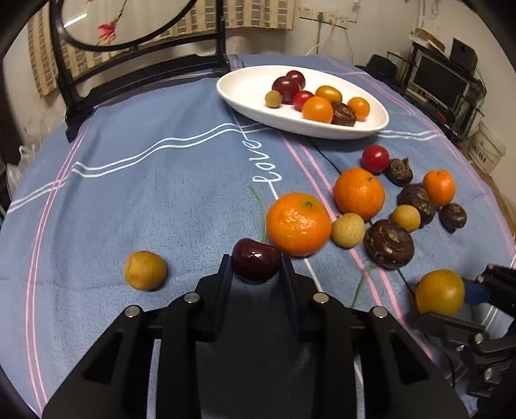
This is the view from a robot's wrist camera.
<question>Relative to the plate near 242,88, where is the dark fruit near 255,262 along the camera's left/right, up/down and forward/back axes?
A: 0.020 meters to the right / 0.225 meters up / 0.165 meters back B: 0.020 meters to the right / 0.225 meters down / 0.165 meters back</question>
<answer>B</answer>
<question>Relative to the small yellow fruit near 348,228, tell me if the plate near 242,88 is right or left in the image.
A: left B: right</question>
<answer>A</answer>
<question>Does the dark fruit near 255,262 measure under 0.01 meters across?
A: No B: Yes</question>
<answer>A</answer>
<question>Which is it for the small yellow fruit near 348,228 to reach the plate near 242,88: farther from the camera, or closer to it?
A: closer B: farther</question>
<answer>B</answer>
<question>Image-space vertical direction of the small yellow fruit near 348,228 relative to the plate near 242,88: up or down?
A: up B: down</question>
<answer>B</answer>
